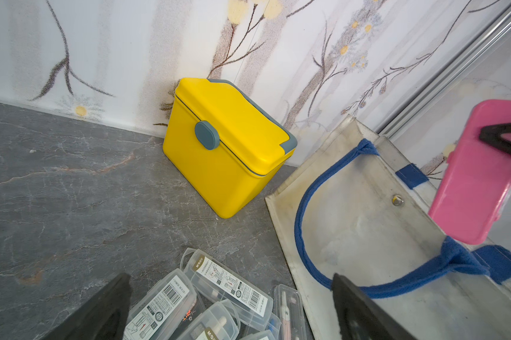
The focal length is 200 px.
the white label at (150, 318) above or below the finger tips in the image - below
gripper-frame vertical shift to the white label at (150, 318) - down: 12.0 cm
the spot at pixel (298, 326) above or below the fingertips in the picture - below
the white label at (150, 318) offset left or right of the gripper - left: 7.9 cm
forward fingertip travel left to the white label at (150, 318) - 4.9 cm
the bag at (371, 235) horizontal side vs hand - right
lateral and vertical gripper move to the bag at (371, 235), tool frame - right: 17.3 cm; down: 9.1 cm
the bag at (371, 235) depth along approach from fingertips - 12.3 cm
